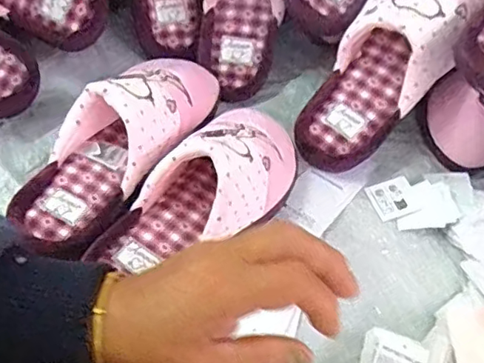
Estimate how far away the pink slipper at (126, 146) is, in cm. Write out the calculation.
Edge pixels: (189, 61), (27, 237)
True size parallel to the image plane ≈ 20.7 cm
Apparent size = √((189 − 27)² + (237 − 61)²) = 239 px
Focal length ≈ 560 px
Distance = focal length × true size ÷ apparent size = 560 × 20.7 ÷ 239 = 48.5 cm
